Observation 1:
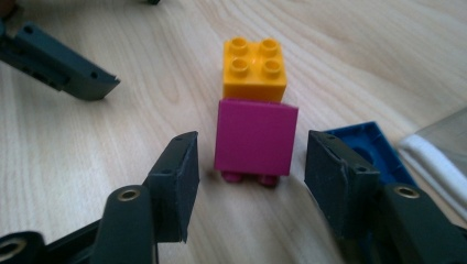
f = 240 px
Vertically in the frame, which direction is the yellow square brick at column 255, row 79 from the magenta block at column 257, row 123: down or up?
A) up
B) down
A
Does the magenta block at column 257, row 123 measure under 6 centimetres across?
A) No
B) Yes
B
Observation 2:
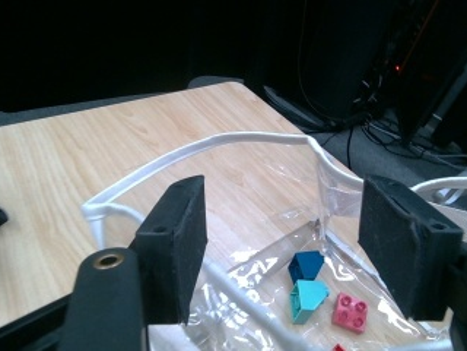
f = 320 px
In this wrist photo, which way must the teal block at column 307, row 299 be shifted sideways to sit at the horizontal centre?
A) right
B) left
B
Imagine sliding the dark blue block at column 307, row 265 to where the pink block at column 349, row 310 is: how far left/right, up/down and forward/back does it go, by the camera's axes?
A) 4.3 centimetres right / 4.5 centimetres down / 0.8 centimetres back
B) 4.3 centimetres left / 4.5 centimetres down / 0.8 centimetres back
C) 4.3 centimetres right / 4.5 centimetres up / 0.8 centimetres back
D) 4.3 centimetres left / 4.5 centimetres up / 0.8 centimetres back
A
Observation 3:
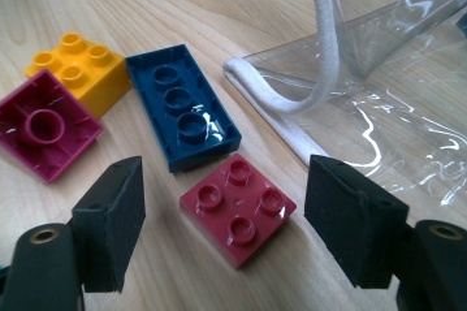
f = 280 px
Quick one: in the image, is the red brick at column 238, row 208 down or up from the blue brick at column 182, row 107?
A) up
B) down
B
